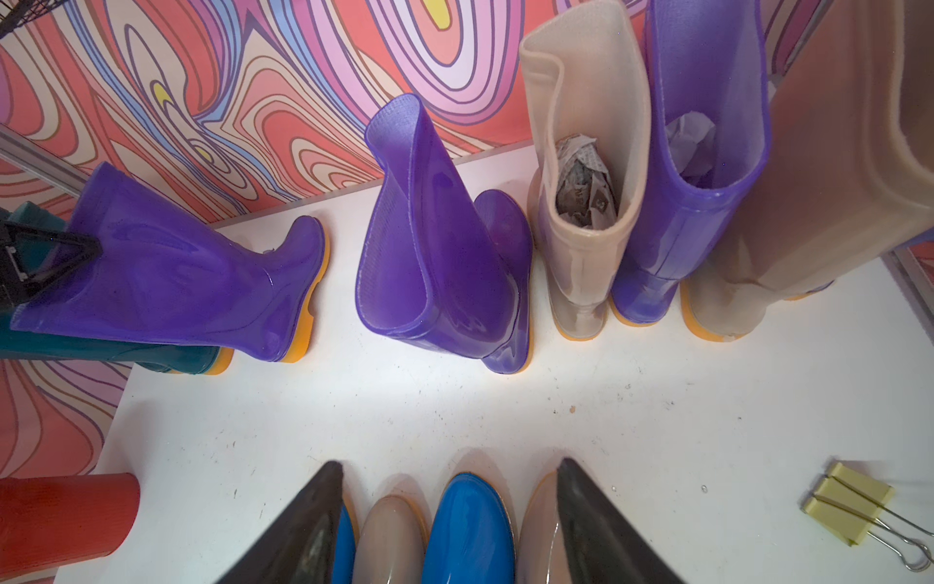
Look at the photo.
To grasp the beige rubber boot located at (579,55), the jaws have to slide right.
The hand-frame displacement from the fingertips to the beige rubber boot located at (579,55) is 8.3 cm to the right, 12.2 cm up and 19.7 cm forward.
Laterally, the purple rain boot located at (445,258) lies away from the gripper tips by 0.5 cm to the left.
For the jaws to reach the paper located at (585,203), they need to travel 10.2 cm to the right, 3.1 cm up and 19.4 cm forward.
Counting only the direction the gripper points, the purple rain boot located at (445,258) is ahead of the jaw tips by 11.8 cm.
